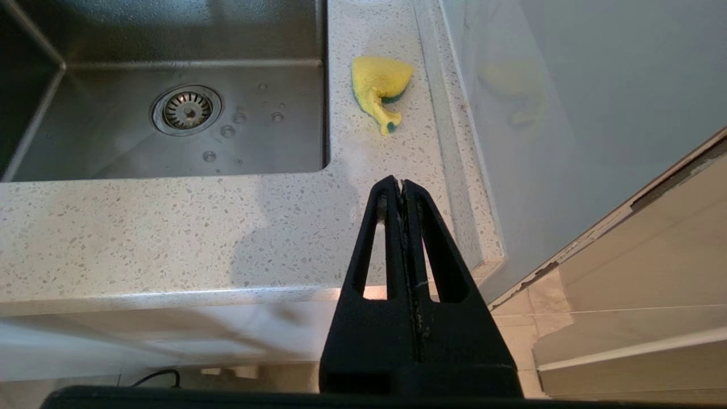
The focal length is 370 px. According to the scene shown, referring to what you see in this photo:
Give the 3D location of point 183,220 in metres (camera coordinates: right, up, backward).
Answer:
(-0.146, -0.012, -0.296)

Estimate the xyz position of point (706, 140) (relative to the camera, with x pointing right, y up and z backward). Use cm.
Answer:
(10.4, 2.0, -11.2)

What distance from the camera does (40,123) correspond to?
606 mm

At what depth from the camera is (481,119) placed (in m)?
0.293

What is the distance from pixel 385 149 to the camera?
1.112 feet

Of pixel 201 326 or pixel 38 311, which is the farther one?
pixel 201 326

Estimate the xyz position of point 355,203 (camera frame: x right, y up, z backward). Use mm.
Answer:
(-8, 2, -310)

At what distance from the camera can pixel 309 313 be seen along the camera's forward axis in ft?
1.127

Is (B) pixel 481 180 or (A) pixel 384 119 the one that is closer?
(B) pixel 481 180

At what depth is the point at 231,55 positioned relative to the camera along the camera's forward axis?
0.676m

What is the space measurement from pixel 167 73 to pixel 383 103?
50.8cm

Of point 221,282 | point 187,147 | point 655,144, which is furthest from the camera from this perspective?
point 187,147

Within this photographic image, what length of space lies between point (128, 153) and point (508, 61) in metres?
0.590

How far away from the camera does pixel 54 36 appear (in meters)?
0.614

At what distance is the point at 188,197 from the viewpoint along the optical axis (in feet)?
0.993

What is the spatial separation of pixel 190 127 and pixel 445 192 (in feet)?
1.592

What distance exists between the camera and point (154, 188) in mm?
304

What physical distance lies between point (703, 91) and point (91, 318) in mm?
426

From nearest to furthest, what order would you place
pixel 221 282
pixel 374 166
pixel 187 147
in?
1. pixel 221 282
2. pixel 374 166
3. pixel 187 147

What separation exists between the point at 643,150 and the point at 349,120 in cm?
25.4

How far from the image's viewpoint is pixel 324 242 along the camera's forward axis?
11.57 inches

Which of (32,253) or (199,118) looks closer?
(32,253)

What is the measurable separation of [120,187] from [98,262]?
2.46 inches
